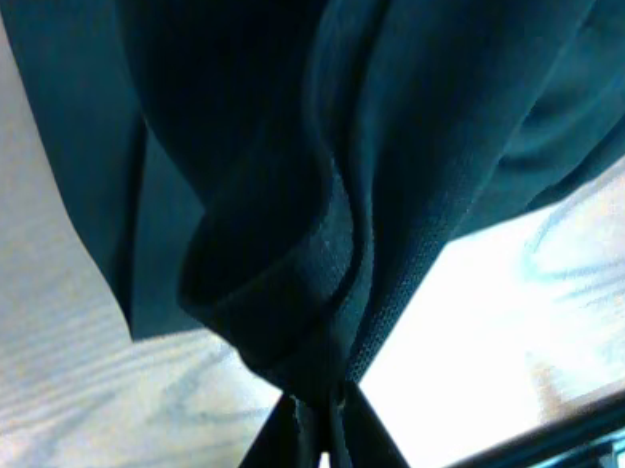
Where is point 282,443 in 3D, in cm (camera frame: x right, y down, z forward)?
(-0.4, 2.7, 6.9)

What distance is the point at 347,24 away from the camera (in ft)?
0.549

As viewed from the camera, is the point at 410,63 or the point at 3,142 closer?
the point at 410,63

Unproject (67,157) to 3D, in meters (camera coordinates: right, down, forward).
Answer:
(-0.093, -0.029, 0.199)

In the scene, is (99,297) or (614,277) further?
(614,277)

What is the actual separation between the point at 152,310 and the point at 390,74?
138 millimetres

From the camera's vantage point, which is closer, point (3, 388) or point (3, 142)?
point (3, 142)

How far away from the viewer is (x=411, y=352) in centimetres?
30.1

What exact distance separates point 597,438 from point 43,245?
0.375 metres

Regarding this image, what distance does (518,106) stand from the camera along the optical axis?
0.176 m

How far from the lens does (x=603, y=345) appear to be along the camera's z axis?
1.084 ft

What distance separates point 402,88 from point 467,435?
276 mm

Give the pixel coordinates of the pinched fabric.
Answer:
[290,174]

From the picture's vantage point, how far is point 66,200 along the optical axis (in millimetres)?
209

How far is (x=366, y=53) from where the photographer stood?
0.556 ft

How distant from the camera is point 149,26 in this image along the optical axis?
16.7cm

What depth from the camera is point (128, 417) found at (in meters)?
0.290

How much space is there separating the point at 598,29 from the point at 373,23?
0.265 ft
